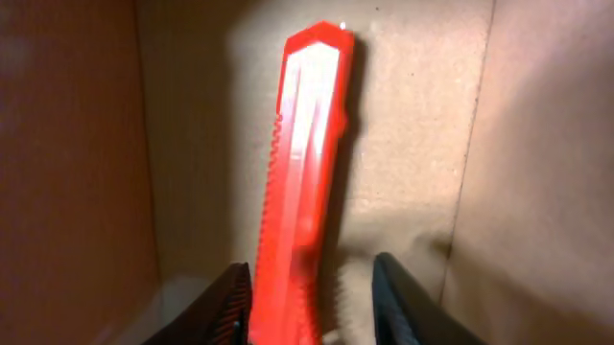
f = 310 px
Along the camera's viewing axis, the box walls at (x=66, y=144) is 99 mm out.
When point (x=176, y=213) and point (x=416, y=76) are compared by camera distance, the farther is point (x=176, y=213).
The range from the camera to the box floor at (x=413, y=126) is 116 mm.
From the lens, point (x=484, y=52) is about 105 mm away.
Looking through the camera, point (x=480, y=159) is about 103 mm away.
